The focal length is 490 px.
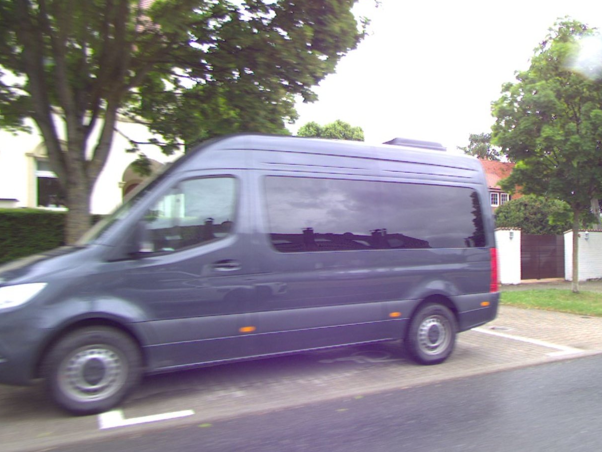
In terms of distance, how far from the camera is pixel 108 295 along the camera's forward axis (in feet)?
15.0

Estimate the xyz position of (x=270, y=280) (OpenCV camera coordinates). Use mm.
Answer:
(-302, 535, 5086)

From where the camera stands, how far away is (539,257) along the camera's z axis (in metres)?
18.7

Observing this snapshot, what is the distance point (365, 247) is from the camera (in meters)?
5.44

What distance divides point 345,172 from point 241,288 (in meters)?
1.69

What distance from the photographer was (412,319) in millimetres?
5711

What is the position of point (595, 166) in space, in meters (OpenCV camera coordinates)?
(7.27, -1.43, 11.33)

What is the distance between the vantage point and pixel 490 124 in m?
12.7

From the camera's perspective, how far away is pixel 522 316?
29.5 ft

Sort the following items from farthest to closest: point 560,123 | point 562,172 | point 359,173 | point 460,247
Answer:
point 560,123
point 562,172
point 460,247
point 359,173

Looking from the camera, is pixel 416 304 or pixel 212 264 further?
pixel 416 304

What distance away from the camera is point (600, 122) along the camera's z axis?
419 inches

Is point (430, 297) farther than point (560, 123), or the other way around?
point (560, 123)

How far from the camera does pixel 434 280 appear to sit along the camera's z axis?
580cm

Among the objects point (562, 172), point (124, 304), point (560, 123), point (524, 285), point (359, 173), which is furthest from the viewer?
point (524, 285)

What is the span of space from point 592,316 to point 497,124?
18.9 feet

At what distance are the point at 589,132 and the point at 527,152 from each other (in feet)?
7.46

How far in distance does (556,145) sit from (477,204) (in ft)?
28.7

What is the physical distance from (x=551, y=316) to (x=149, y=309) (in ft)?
25.1

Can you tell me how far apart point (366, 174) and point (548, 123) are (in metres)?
8.00

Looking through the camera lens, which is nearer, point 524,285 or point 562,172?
point 562,172

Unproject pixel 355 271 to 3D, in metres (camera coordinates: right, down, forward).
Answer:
(0.61, 0.49, 5.49)

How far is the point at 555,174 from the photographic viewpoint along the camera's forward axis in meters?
12.3
